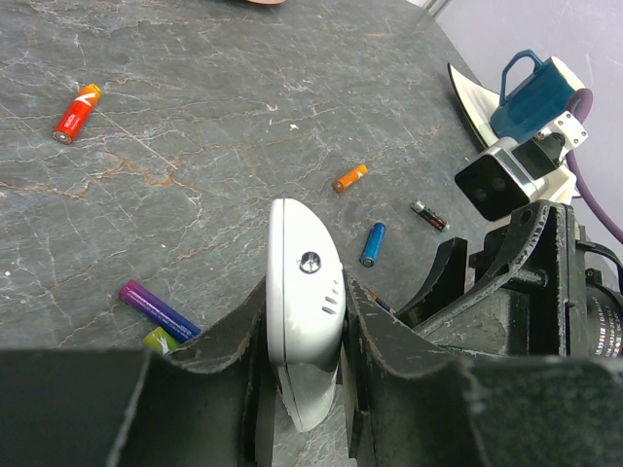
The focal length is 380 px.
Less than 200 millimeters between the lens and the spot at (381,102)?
no
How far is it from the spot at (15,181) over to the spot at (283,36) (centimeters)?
30.0
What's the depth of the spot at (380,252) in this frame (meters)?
0.307
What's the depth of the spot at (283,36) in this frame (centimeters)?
39.7
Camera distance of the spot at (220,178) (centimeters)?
25.7
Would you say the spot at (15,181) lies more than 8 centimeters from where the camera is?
yes
